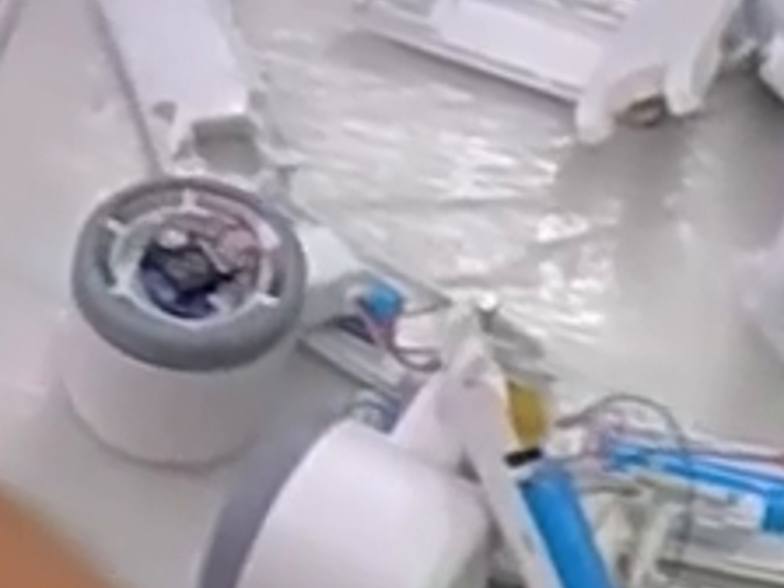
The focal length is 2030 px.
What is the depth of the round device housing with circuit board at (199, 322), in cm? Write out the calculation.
Opposite edges: (183, 174), (183, 468)
Physical span ≈ 7.6 cm
Span in the image = 468 - 174 = 294 px
Depth = focal length * physical span / span in the image = 2030 * 7.6 / 294 = 52.5 cm
